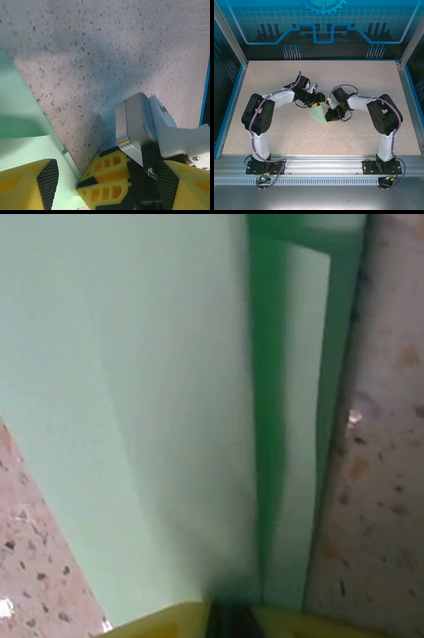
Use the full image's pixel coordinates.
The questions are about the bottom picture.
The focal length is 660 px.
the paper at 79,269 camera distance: 9.2 centimeters
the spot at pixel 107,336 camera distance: 9.2 centimeters
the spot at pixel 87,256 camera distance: 9.0 centimeters
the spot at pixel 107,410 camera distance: 9.7 centimeters
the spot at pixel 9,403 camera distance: 11.2 centimeters
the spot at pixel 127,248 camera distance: 8.4 centimeters
